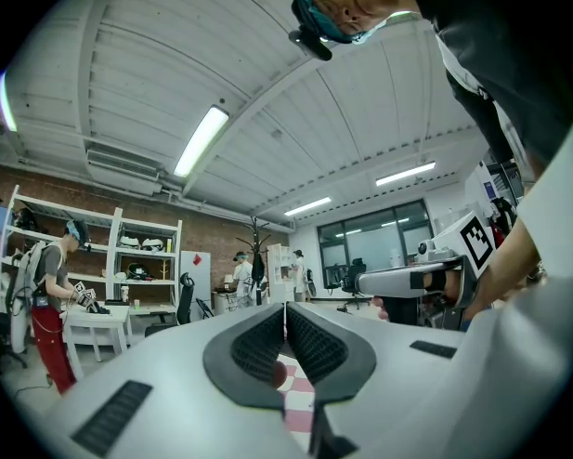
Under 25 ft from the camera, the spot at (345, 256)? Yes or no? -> Yes
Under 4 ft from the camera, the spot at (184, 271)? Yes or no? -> No
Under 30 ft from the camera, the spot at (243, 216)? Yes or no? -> Yes
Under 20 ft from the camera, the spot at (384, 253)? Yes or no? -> Yes
